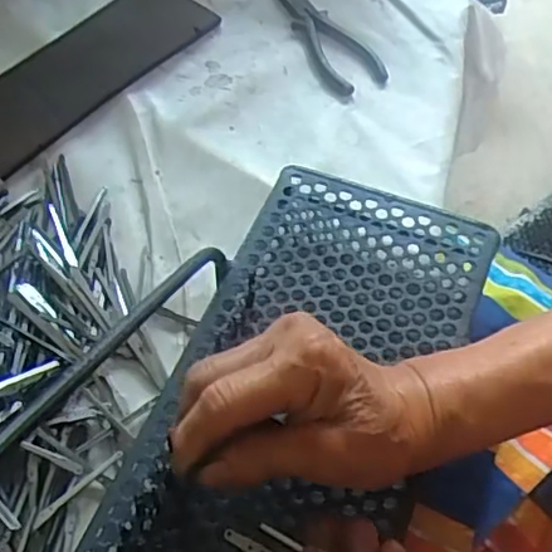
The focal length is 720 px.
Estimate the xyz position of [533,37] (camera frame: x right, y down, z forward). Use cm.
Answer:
(54.0, -50.1, 150.3)

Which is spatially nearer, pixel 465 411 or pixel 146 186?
pixel 465 411

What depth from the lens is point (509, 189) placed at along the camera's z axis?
1.24m

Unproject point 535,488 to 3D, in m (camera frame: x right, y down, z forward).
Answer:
(0.146, 0.120, 0.416)

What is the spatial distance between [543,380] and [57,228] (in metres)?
0.35

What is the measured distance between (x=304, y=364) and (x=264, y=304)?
0.13 meters

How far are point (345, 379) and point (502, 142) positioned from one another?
110.9 centimetres

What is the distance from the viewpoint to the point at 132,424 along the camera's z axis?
1.471 ft

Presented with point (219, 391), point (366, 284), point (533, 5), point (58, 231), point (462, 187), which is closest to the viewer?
point (219, 391)

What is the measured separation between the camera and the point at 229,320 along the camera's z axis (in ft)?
1.38

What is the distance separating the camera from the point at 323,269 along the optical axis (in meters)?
0.44

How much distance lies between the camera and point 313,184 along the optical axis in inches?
18.83

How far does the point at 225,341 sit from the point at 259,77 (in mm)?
288

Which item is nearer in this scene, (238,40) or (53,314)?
(53,314)

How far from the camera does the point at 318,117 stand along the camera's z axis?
595 mm

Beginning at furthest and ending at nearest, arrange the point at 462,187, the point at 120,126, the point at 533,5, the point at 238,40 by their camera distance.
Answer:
the point at 533,5 → the point at 462,187 → the point at 238,40 → the point at 120,126

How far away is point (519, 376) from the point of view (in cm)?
33.1

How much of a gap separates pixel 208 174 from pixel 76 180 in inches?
4.05

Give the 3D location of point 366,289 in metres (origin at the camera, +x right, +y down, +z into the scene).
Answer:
(0.054, 0.008, 0.434)

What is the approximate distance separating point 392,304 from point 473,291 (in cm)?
4.9

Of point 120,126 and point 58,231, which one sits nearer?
point 58,231

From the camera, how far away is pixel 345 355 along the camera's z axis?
0.31 metres

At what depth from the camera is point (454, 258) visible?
17.64 inches
